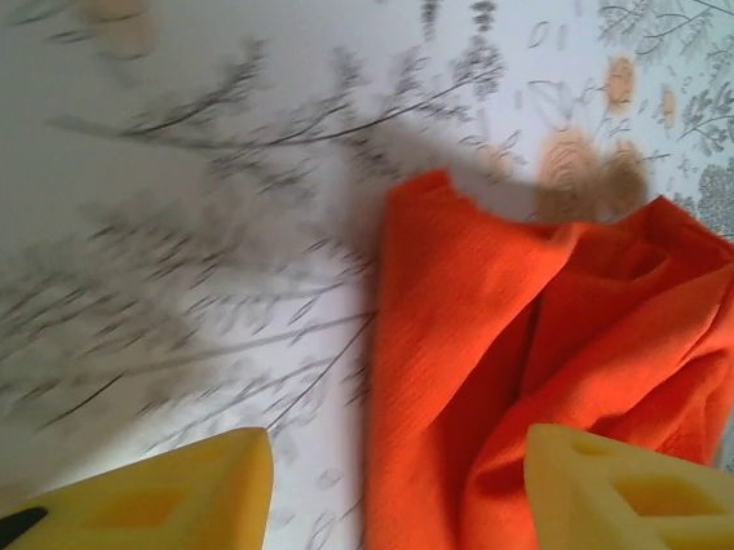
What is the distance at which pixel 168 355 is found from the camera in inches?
4.13

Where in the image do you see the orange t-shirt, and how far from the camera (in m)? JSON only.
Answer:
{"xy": [553, 355], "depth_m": 0.154}

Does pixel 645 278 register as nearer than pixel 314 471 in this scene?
No

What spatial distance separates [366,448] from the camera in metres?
0.14

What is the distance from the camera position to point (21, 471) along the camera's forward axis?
9.2 cm

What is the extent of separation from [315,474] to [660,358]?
9.9 cm

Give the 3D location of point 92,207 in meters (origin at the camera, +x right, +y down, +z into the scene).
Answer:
(-0.050, -0.012, 0.094)

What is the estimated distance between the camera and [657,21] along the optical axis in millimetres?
207

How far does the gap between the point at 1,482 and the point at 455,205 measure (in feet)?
0.35

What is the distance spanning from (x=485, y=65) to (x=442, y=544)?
138 mm

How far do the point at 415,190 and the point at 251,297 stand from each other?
4.9 centimetres

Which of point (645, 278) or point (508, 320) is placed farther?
point (645, 278)

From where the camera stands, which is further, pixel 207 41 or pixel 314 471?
pixel 314 471

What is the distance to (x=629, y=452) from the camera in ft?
0.25

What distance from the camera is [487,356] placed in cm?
14.8

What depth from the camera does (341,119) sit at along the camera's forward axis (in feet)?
0.40

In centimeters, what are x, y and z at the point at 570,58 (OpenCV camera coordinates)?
(7.3, -7.7, 17.4)

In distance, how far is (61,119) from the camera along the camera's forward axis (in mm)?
89
